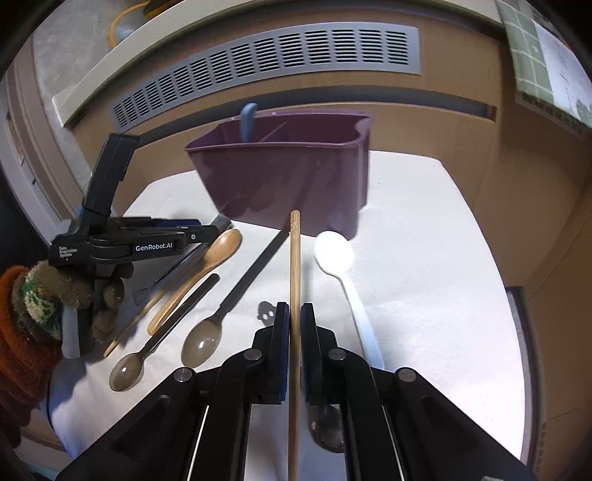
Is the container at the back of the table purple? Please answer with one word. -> Yes
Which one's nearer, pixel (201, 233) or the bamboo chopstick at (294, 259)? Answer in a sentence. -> Of pixel (201, 233) and the bamboo chopstick at (294, 259), nearest the camera position is the bamboo chopstick at (294, 259).
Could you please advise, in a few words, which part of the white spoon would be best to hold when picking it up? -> By its long handle
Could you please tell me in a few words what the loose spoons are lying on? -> A white tabletop
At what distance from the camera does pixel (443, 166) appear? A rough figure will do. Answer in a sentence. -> The camera sees pixel (443, 166) at a depth of 0.32 meters.
